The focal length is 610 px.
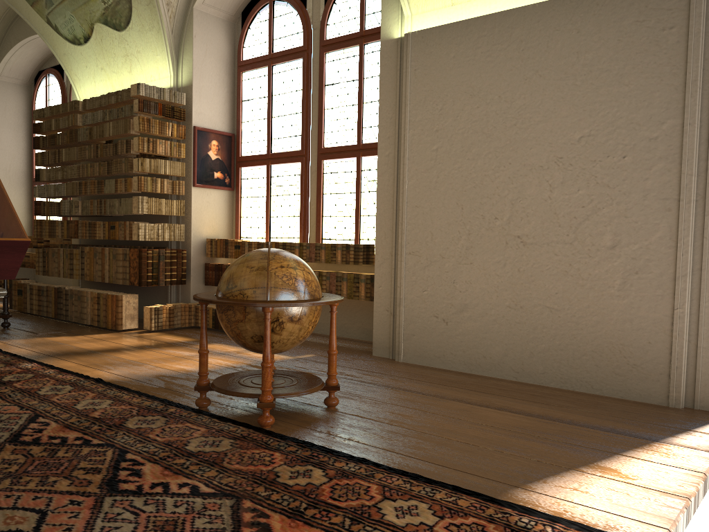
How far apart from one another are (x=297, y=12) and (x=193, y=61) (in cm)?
190

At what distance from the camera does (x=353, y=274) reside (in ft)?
27.8

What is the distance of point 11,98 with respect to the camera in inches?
602

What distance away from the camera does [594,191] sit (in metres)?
6.07

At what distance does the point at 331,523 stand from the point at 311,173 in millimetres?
7282

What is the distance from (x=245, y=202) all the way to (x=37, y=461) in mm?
7289

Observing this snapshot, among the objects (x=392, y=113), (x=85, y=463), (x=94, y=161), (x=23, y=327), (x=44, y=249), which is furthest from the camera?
(x=44, y=249)

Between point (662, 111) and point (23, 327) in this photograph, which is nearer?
point (662, 111)

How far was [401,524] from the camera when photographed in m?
3.14

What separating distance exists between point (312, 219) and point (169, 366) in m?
3.68

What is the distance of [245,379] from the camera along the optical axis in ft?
17.6

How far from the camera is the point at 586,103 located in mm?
6097

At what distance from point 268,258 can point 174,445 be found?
5.22ft

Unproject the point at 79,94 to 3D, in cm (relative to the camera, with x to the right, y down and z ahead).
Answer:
(-547, -365, 1220)

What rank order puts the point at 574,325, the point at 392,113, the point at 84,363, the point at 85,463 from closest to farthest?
the point at 85,463 < the point at 574,325 < the point at 84,363 < the point at 392,113

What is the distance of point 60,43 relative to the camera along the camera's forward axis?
11763 millimetres

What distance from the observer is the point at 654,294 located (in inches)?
227

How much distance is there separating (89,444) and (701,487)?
4.02 m

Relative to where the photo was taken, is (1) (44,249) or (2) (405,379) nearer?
(2) (405,379)

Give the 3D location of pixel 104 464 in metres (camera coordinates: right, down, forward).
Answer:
(-1.57, 1.17, 3.85)

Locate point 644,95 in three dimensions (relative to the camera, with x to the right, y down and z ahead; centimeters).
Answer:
(272, -172, 576)

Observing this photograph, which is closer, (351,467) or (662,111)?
(351,467)

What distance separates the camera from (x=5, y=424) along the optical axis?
463 cm
